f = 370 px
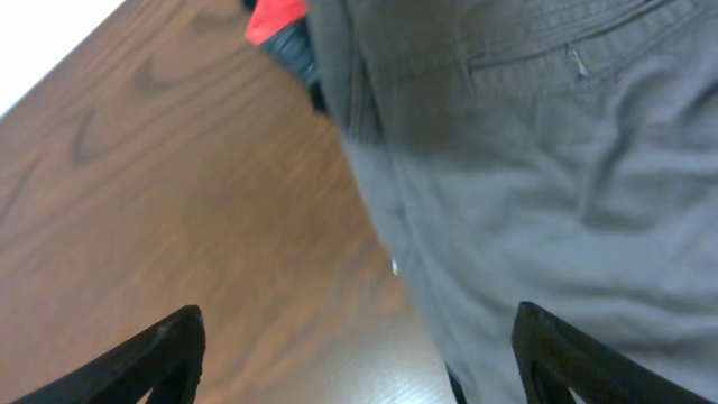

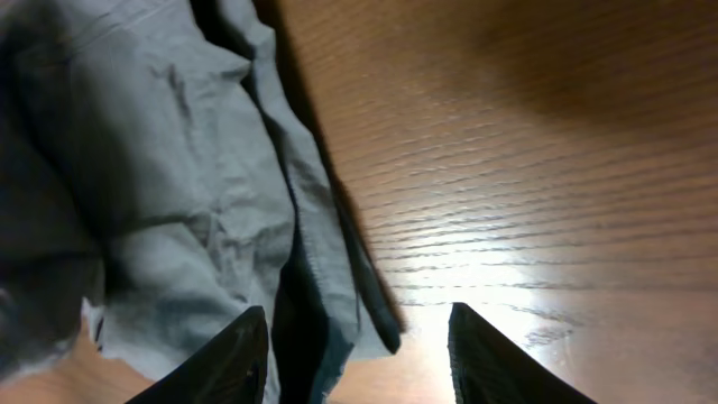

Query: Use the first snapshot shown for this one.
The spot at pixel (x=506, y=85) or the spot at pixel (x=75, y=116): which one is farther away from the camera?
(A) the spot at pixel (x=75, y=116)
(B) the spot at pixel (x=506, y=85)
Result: (A) the spot at pixel (x=75, y=116)
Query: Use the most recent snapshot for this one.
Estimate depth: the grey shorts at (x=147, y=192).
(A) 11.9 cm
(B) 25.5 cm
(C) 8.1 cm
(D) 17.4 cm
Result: (B) 25.5 cm
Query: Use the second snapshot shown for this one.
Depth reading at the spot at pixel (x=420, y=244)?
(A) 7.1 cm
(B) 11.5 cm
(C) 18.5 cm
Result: (C) 18.5 cm
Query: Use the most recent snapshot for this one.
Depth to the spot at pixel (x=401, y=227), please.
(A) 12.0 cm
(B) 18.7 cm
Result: (B) 18.7 cm
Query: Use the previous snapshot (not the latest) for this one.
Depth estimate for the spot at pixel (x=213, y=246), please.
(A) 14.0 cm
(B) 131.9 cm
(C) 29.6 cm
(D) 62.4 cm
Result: (C) 29.6 cm
